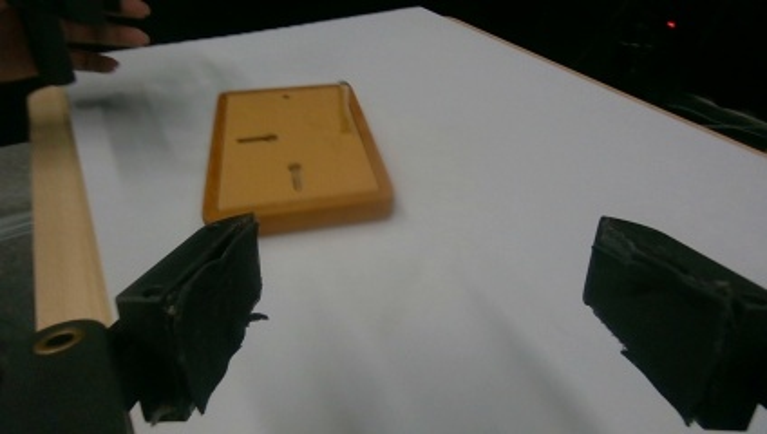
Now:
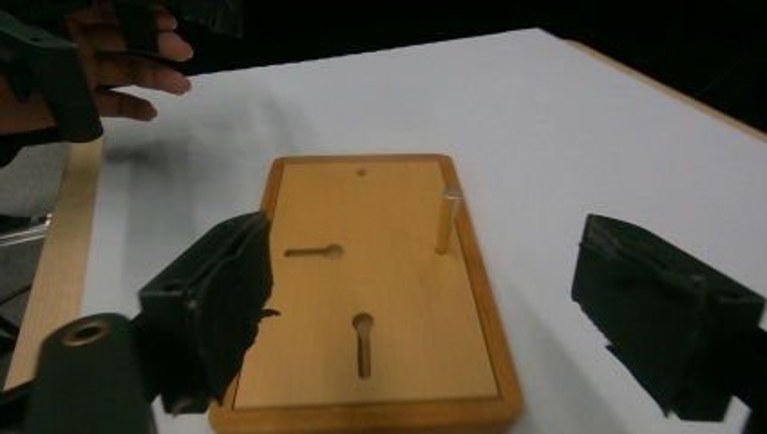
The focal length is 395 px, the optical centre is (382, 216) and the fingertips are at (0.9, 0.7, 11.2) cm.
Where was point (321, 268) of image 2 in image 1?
[264, 147]
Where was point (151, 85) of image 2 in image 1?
[113, 41]
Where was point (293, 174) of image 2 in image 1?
[235, 99]
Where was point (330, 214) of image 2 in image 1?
[266, 119]
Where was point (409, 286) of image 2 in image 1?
[324, 150]
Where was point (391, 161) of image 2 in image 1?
[307, 89]
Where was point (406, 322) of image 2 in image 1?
[322, 166]
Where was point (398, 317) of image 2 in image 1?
[318, 164]
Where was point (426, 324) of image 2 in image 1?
[335, 166]
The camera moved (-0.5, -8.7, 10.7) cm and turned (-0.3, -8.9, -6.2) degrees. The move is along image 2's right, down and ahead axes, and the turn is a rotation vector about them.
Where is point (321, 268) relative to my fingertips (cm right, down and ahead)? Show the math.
Same point in image 1: (264, 147)
Lens distortion: small
With the camera's turn undone = (264, 147) rotated by (0.3, 8.9, 6.2) degrees = (336, 138)
Shift in y = 138 - 268 = -130 px
Pixels from centre = 138 - 216 = -78 px
Depth = (focal length * move down - pixels from centre * move ahead) / shift = (395 * (-8.7) - (-78) * 10.7) / (-130) = (-3436.5 - (-834.6)) / (-130) = -2601.9 / (-130) = 20.0 cm
Right of the camera = (x - centre x) * depth / focal length = (321 - 382) * 20.0 / 395 = -3.1 cm
Down from the camera = (y - centre y) * depth / focal length = (268 - 216) * 20.0 / 395 = 2.6 cm
Offset = (right, down, depth) - fingertips = (-3.1, 2.6, 20.0) - (0.9, 0.7, 11.2) = (-4.0, 1.9, 8.8) cm
Would closing now pinch that exact spot? no
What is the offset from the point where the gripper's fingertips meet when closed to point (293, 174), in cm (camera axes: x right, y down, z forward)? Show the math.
Same point in image 1: (235, 99)
Lens distortion: small
With the camera's turn undone = (235, 99) rotated by (0.3, 8.9, 6.2) degrees = (314, 90)
Shift in y = 90 - 174 = -84 px
Pixels from centre = 90 - 216 = -126 px
Depth = (focal length * move down - pixels from centre * move ahead) / shift = (395 * (-8.7) - (-126) * 10.7) / (-84) = (-3436.5 - (-1348.2)) / (-84) = -2088.3 / (-84) = 24.9 cm
Right of the camera = (x - centre x) * depth / focal length = (293 - 382) * 24.9 / 395 = -5.6 cm
Down from the camera = (y - centre y) * depth / focal length = (174 - 216) * 24.9 / 395 = -2.6 cm
Offset = (right, down, depth) - fingertips = (-5.6, -2.6, 24.9) - (0.9, 0.7, 11.2) = (-6.5, -3.3, 13.7) cm
Would closing now pinch that exact spot? no
